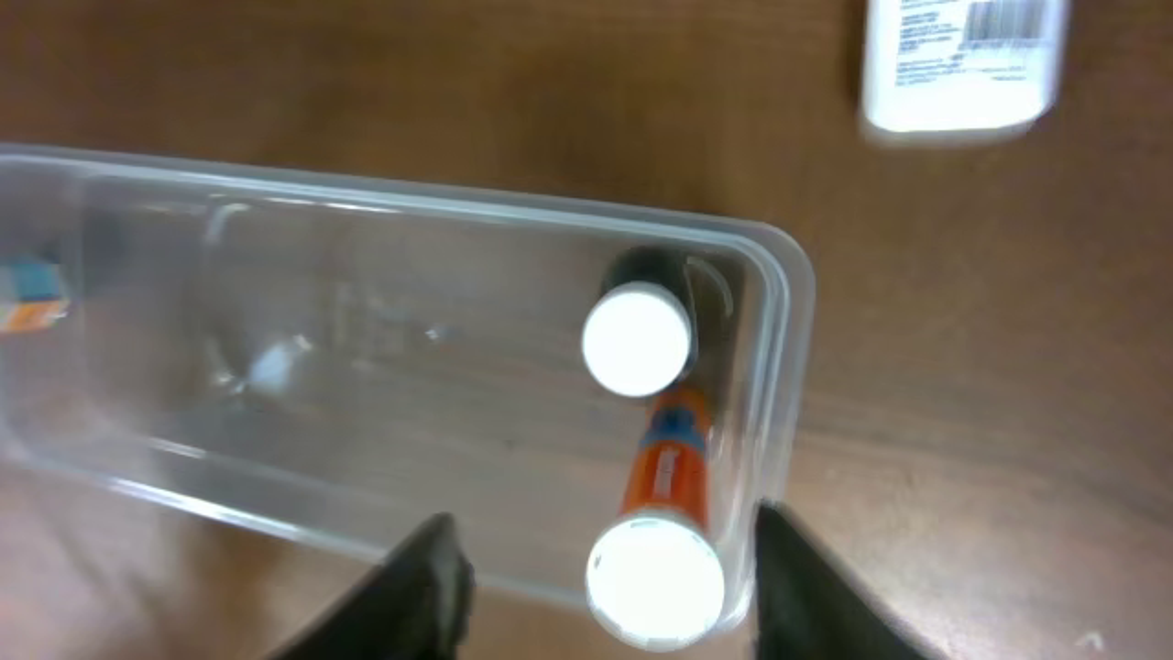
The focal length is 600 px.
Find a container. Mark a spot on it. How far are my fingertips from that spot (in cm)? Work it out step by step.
Where the fingertips would meet: at (580, 546), depth ≈ 9.5 cm
Container: at (306, 376), depth ≈ 33.0 cm
Forward = object depth − fingertip depth = 33.0 − 9.5 = 23.5 cm
Right of the fingertips ≈ -15.2 cm
Down from the fingertips ≈ -0.8 cm
Total distance = √(forward² + right² + down²) = √(23.5² + (-15.2)² + (-0.8)²) = 28.0 cm
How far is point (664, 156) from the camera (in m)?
0.268
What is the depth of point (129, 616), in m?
0.393
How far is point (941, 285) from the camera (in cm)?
25.1
